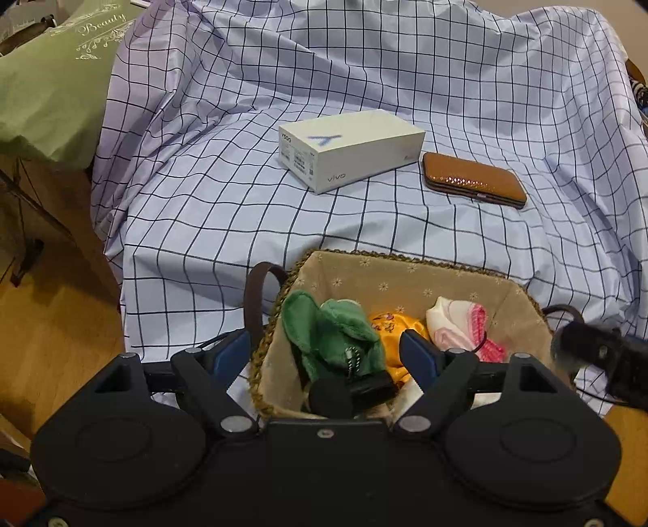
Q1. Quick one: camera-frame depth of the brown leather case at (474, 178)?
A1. The camera is separated from the brown leather case at (474, 178) by 350 millimetres.

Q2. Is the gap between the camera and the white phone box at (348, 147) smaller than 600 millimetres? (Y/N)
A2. Y.

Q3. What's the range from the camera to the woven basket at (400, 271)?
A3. The photo places the woven basket at (400, 271) at a depth of 280 millimetres.

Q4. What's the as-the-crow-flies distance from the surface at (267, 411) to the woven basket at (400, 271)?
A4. The straight-line distance between the surface at (267, 411) and the woven basket at (400, 271) is 185 millimetres.

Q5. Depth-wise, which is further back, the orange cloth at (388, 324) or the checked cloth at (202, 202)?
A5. Of the orange cloth at (388, 324) and the checked cloth at (202, 202), the one with the larger depth is the checked cloth.

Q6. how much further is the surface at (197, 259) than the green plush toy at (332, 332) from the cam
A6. From the camera, the surface at (197, 259) is more distant than the green plush toy at (332, 332) by 75 millimetres.

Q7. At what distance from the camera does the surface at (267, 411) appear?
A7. The estimated depth of the surface at (267, 411) from the camera is 140 millimetres.

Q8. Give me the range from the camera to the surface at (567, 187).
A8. The z-distance from the camera to the surface at (567, 187) is 382 millimetres.

